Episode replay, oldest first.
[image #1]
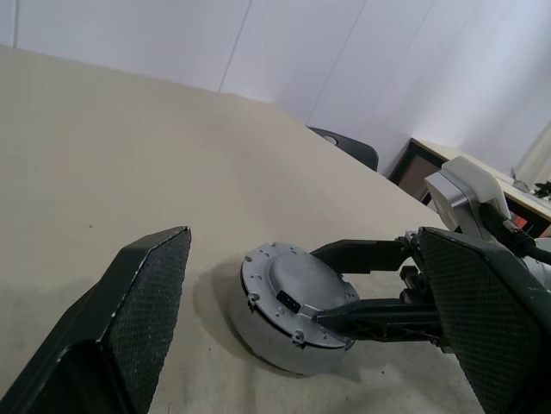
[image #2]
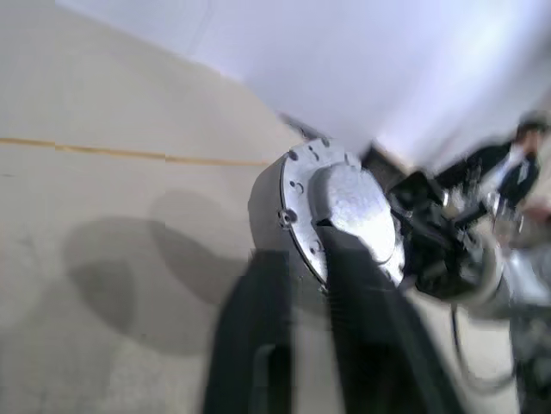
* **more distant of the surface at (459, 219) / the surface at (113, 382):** the surface at (459, 219)
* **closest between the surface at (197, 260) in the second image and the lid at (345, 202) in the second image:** the lid at (345, 202) in the second image
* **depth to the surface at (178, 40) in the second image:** 69cm
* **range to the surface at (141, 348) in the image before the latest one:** 7cm
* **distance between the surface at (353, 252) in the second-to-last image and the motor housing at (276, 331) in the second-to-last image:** 9cm
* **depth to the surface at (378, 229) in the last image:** 17cm
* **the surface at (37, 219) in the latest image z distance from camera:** 20cm
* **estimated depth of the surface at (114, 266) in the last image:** 20cm
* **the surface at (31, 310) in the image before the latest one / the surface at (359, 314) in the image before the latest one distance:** 18cm
